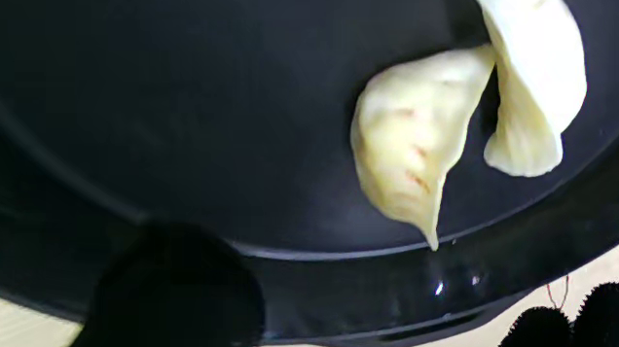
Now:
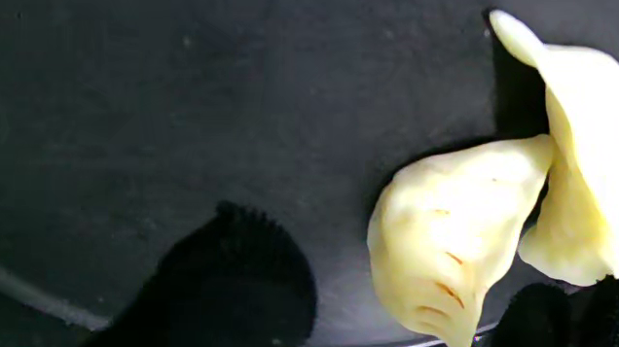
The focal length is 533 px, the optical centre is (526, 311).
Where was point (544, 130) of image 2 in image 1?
[487, 39]
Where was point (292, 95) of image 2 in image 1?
[274, 14]
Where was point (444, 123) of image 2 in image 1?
[400, 36]
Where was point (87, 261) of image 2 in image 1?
[127, 162]
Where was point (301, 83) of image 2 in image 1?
[280, 3]
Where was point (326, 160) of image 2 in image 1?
[307, 71]
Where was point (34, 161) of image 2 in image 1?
[85, 75]
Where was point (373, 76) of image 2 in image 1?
out of view
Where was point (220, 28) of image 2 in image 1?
out of view
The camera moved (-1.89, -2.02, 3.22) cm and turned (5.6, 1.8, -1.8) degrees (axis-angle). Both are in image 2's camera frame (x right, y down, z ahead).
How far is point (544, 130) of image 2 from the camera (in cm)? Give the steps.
In image 1: (487, 39)
Lens distortion: small
Without the rotation = (487, 39) rotated by (-5.6, -1.8, 1.8) degrees = (480, 100)
Parallax in x = 480 − 544 = -64 px
Pixels from centre = 480 − 526 = -46 px
Depth = (focal length × move right − pixels from centre × move ahead) ÷ parallax = (533 × (-1.89) − (-46) × 3.22) ÷ (-64) = (-1007.37 − (-148.12)) ÷ (-64) = -859.25 ÷ (-64) = 13.4 cm
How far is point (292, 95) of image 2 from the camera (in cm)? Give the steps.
In image 1: (274, 14)
Lens distortion: small
Without the rotation = (274, 14) rotated by (-5.6, -1.8, 1.8) degrees = (274, 68)
Parallax in y = 68 − 95 = -27 px
Pixels from centre = 68 − 311 = -243 px
Depth = (focal length × move down − pixels from centre × move ahead) ÷ parallax = (533 × (-2.02) − (-243) × 3.22) ÷ (-27) = (-1076.66 − (-782.46)) ÷ (-27) = -294.2 ÷ (-27) = 10.9 cm
